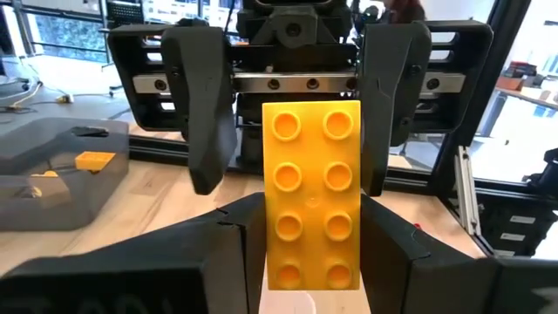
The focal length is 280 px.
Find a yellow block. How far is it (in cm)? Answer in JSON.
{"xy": [310, 129], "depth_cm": 9.6}
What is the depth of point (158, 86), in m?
0.155
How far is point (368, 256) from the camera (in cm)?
8.4
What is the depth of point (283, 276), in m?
0.100
